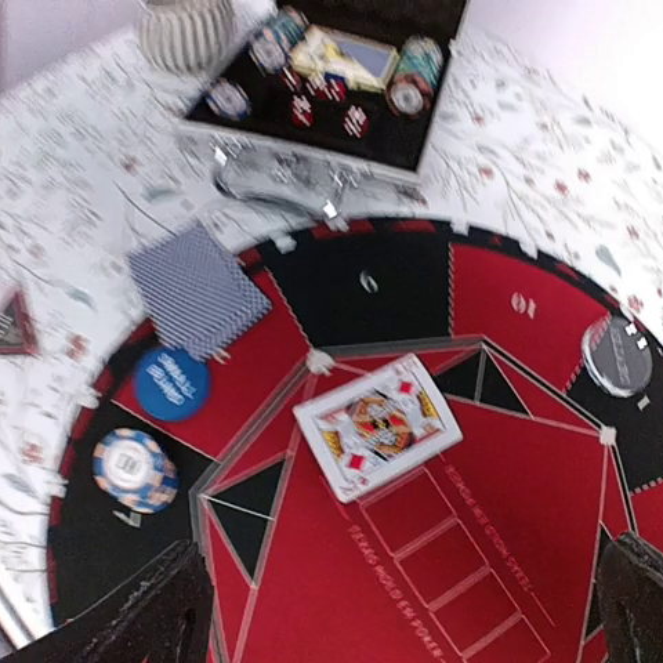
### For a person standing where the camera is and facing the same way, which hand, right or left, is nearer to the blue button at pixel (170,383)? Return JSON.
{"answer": "left"}

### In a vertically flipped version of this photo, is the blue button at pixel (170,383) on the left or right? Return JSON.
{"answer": "left"}

